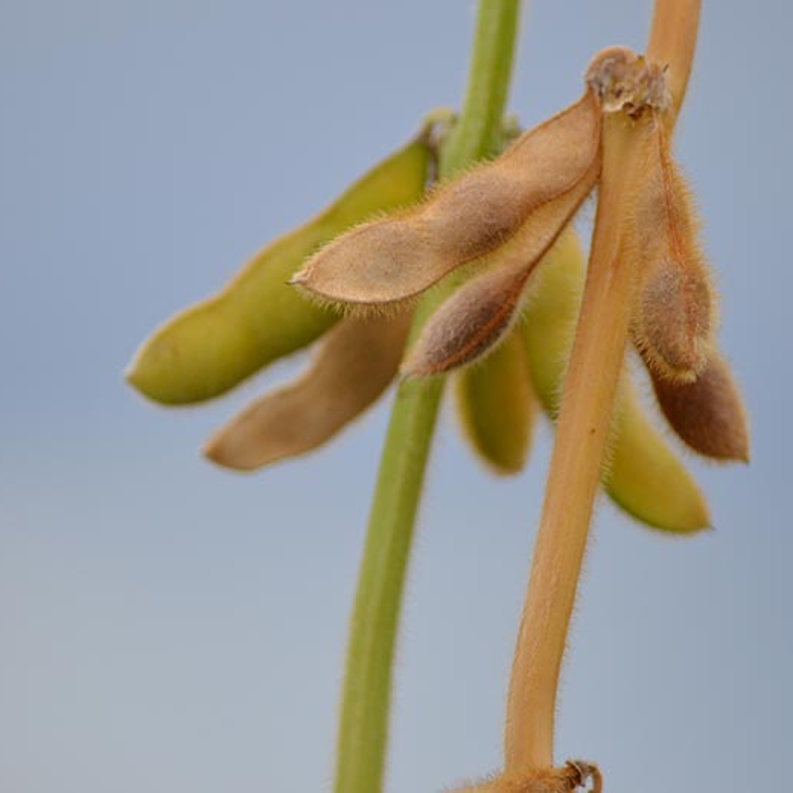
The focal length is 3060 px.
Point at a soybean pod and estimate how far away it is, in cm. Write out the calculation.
Position in the image: (265, 296)
Edges: (151, 399), (428, 152)
Span in the image = √((428 - 151)² + (399 - 152)²) = 371 px
Real span ≈ 5.2 cm
Distance from the camera = focal length · real span / span in the image = 3060 · 5.2 / 371 = 42.9 cm
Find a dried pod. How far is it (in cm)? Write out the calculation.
Position in the image: (458, 216)
Edges: (315, 294), (600, 133)
Span in the image = √((600 - 315)² + (294 - 133)²) = 327 px
Real span ≈ 3.8 cm
Distance from the camera = focal length · real span / span in the image = 3060 · 3.8 / 327 = 35.6 cm
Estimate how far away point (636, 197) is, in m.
0.34
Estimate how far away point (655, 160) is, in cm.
34.5
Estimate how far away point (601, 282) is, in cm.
34.0
